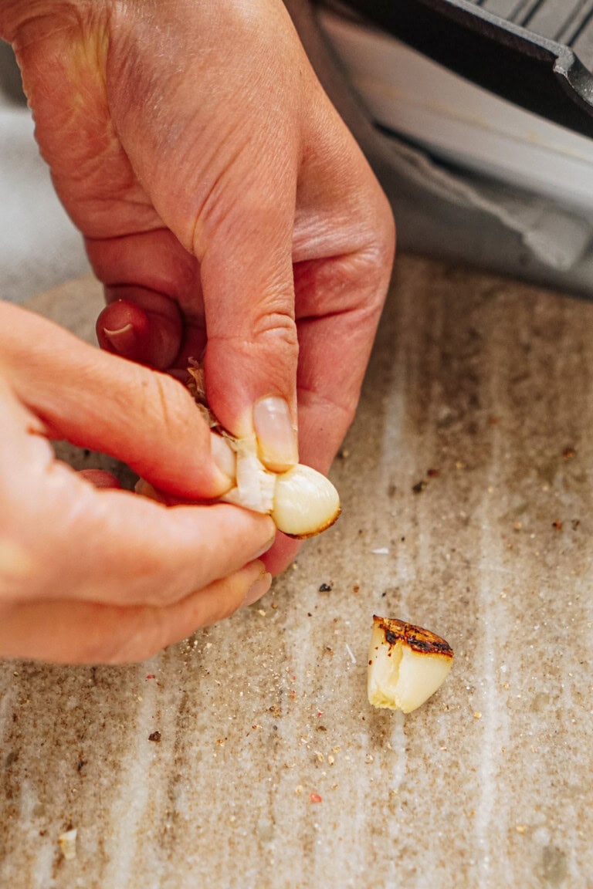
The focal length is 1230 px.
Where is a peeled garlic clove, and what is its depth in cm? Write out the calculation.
Position in the image: (405, 664)
Endpoints: (399, 709), (410, 623)
Span in pixels = √((410 - 399)² + (709 - 623)²) = 87 px
Physical span ≈ 1.9 cm
Depth = focal length × physical span / span in pixels = 1230 × 1.9 / 87 = 26.9 cm
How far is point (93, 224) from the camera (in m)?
0.311
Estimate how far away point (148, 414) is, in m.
0.233
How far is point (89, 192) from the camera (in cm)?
30.4
